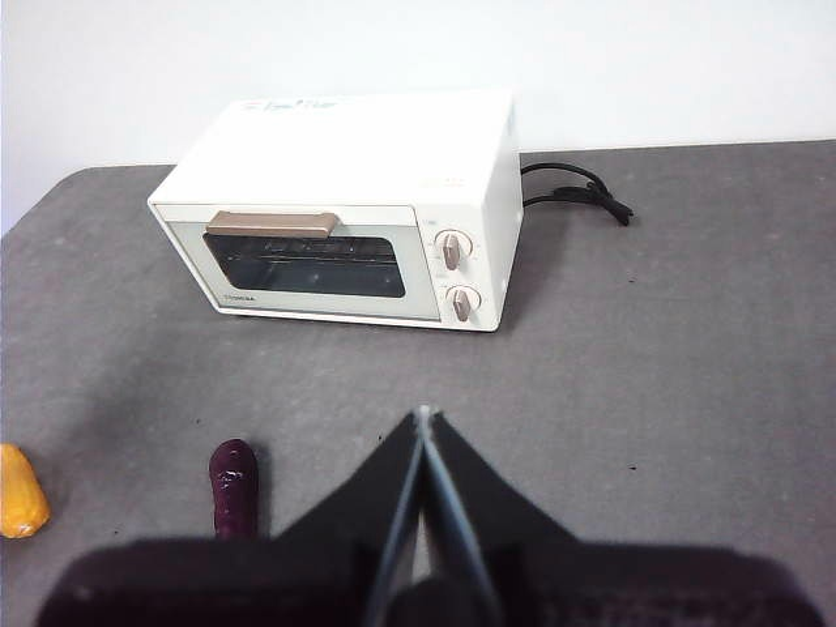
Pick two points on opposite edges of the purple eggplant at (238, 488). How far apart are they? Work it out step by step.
Physical span ~ 4.1 cm
Opposite edges: (213, 490), (257, 487)
Span in the image = sqrt((257 - 213)**2 + (490 - 487)**2) = 44 px
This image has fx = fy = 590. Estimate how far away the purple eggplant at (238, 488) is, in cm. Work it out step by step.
Depth = focal length * physical span / span in the image = 590 * 4.1 / 44 = 55.0 cm
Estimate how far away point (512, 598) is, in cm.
6.1
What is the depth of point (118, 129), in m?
1.05
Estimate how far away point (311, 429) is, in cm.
63.6
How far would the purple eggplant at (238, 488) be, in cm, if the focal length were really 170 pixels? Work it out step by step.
Depth = focal length * physical span / span in the image = 170 * 4.1 / 44 = 15.8 cm
